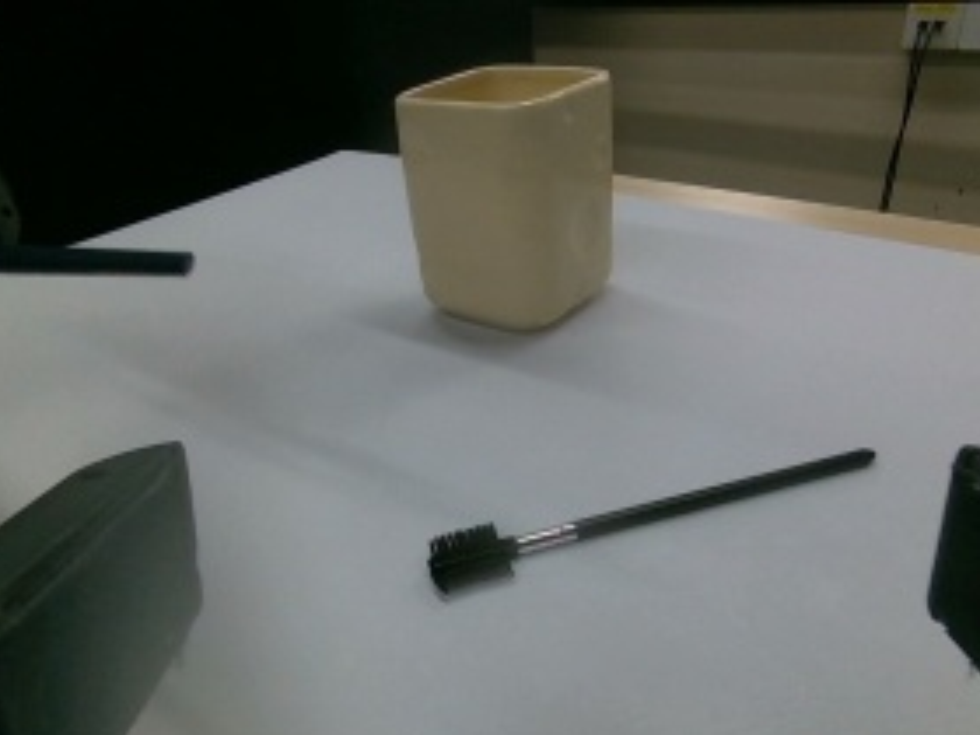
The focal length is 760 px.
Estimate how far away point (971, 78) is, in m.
1.23
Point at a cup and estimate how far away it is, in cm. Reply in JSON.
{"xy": [509, 166], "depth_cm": 32.6}
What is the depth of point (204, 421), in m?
0.34
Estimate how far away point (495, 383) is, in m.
0.34
